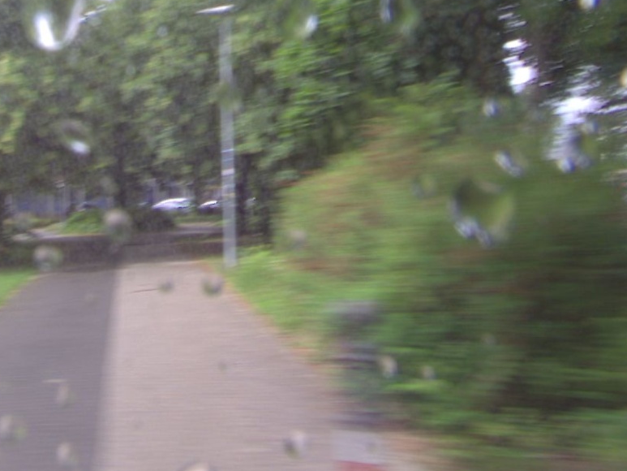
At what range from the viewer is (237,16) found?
15.3 metres

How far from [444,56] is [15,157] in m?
8.46

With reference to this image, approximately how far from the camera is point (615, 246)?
476 centimetres

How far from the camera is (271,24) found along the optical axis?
14.8 meters

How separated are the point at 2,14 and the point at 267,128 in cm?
750

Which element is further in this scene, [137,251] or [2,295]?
[137,251]

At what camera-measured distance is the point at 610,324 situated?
409cm

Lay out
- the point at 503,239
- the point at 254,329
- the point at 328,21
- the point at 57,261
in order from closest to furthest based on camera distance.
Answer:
the point at 503,239
the point at 254,329
the point at 328,21
the point at 57,261

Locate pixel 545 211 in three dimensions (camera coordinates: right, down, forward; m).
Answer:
(1.20, -0.13, 4.41)

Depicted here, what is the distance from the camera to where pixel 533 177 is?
544cm

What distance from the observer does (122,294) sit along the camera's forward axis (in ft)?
36.2

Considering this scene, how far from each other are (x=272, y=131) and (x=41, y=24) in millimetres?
5939

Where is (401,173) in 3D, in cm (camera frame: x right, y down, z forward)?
(70, -50, 673)

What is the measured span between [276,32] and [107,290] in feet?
18.7

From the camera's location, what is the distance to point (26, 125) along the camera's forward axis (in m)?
16.0

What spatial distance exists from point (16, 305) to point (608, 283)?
7904mm

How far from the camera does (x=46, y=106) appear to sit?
51.8ft

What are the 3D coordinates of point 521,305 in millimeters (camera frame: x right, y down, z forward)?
(1051, 342, 4354)

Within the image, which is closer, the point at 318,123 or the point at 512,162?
the point at 512,162

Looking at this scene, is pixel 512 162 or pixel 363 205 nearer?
pixel 512 162

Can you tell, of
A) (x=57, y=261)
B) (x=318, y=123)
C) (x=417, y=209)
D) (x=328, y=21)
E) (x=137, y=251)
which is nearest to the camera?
(x=417, y=209)

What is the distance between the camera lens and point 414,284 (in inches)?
201

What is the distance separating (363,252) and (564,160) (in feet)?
5.06
